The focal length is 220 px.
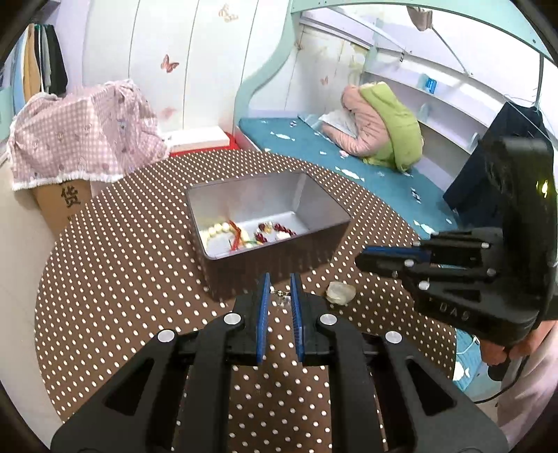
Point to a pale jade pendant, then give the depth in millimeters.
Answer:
[340,292], 199 millimeters

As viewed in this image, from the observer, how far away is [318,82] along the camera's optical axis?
147.2 centimetres

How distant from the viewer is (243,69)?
1.187 metres

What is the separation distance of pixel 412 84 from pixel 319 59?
2.534ft

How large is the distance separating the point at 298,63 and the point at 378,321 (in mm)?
1729

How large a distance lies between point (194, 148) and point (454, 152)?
5.754 feet

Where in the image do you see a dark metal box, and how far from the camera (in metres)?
[324,232], 0.187 metres

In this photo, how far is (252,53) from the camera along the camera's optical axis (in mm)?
1123

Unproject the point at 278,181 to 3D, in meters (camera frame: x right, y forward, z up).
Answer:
(-0.001, 0.246, 0.050)

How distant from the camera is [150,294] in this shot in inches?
6.85

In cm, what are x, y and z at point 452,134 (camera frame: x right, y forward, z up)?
(121.9, 103.0, 63.0)

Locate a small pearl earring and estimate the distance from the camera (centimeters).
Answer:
(280, 293), 20.4 centimeters

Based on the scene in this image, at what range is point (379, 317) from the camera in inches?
7.71

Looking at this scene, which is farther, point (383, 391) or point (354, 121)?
point (354, 121)

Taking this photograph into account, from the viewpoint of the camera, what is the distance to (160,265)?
199mm

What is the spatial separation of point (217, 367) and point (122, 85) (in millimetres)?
1263

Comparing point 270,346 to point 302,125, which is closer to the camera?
point 270,346

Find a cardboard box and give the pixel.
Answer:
(62, 201)

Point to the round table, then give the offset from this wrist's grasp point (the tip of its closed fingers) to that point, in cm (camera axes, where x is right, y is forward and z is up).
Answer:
(122,279), offset (-16.3, 4.4, -2.3)

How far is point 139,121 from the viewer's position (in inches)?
34.79

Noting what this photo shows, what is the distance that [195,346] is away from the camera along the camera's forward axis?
6.4 cm

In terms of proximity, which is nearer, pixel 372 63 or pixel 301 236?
pixel 301 236
